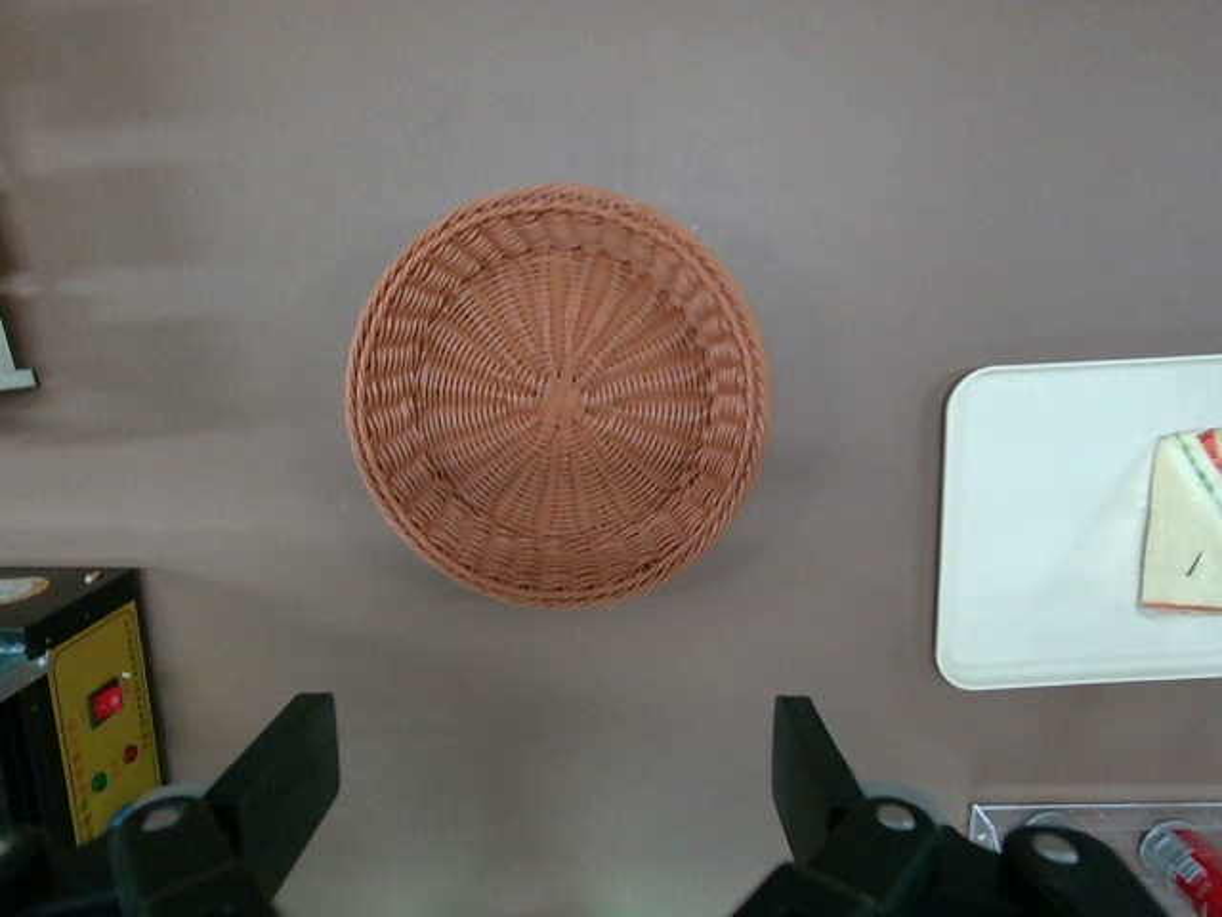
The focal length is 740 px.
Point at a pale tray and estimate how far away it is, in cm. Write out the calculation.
Location: (1051, 444)
Endpoints: (1078, 363), (1078, 682)
Size in the image = 682 - 363 = 319 px
Actual size ≈ 26.5 cm
Depth = focal length · actual size / size in the image = 740 · 26.5 / 319 = 61.5 cm
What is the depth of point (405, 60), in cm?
51.7
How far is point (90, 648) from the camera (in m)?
0.534
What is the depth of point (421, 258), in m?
0.490
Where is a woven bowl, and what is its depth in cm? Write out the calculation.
Location: (558, 363)
Endpoints: (348, 396), (768, 396)
Size in the image = 768 - 348 = 420 px
Actual size ≈ 28.9 cm
Depth = focal length · actual size / size in the image = 740 · 28.9 / 420 = 50.9 cm
